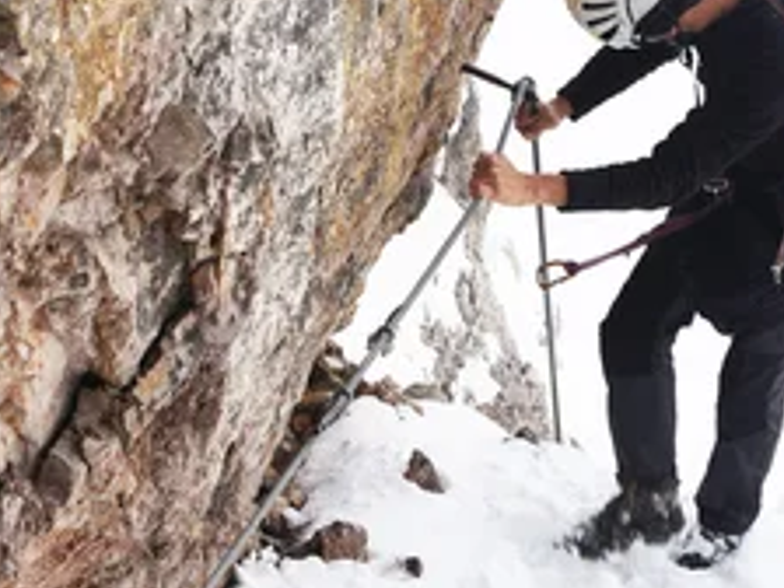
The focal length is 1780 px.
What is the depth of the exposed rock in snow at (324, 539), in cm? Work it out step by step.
Edges: (289, 553), (370, 553)
Real span ≈ 29.1 cm
Apparent span = 370 − 289 = 81 px
Distance = focal length × real span / apparent span = 1780 × 29.1 / 81 = 639.5 cm
